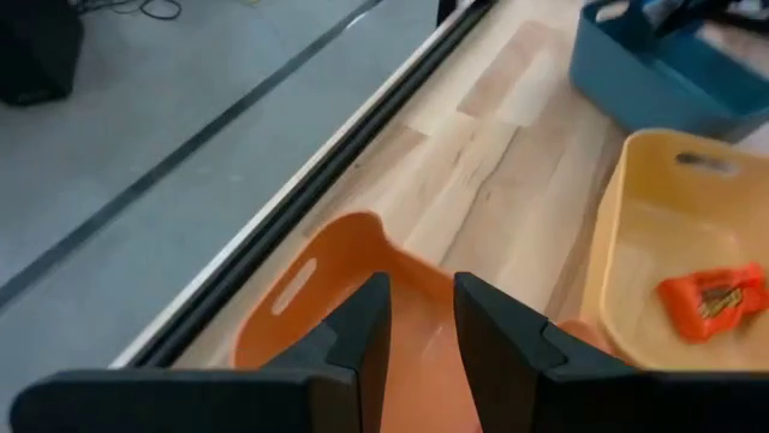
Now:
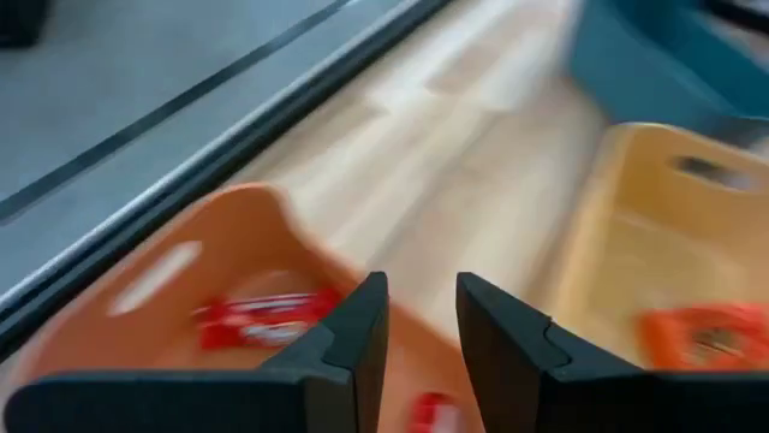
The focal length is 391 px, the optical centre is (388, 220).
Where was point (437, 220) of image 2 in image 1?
[486, 223]
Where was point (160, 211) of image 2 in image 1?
[267, 237]
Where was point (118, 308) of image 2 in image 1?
[274, 310]
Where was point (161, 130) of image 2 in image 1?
[189, 164]
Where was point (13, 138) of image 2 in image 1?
[57, 186]
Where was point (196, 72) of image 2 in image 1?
[214, 106]
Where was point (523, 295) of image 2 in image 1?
[564, 275]
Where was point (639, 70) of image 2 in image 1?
[638, 83]
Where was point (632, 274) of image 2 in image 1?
[651, 251]
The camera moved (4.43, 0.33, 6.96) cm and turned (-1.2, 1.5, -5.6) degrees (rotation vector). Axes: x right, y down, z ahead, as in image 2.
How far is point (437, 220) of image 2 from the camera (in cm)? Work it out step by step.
Same point in image 1: (486, 223)
Lens distortion: small
Corrected for the turn = (486, 223) rotated by (1.2, -1.5, 5.6) degrees = (475, 224)
Shift in x = 475 − 437 = 38 px
Pixels from centre = 475 − 388 = 87 px
Depth = (focal length × move right − pixels from centre × move ahead) ÷ shift = (391 × 4.43 − 87 × 6.96) ÷ 38 = (1732.13 − 605.52) ÷ 38 = 1126.61 ÷ 38 = 29.6 cm
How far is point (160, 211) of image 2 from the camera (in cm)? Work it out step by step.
Same point in image 1: (267, 237)
Lens distortion: small
Corrected for the turn = (267, 237) rotated by (1.2, -1.5, 5.6) degrees = (255, 216)
Shift in x = 255 − 160 = 95 px
Pixels from centre = 255 − 388 = -133 px
Depth = (focal length × move right − pixels from centre × move ahead) ÷ shift = (391 × 4.43 − (-133) × 6.96) ÷ 95 = (1732.13 − (-925.68)) ÷ 95 = 2657.81 ÷ 95 = 28.0 cm
